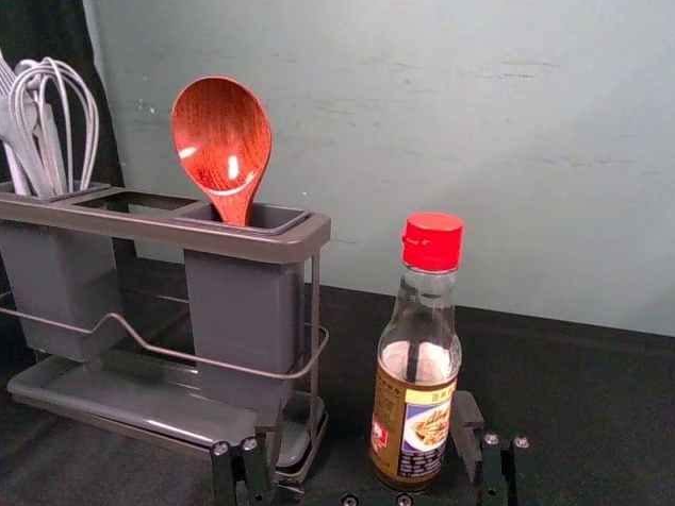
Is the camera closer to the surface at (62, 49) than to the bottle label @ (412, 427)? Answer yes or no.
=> no
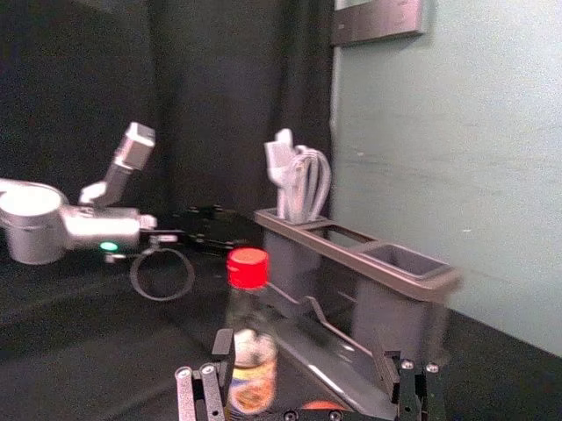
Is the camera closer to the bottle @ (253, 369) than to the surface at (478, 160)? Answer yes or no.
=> yes
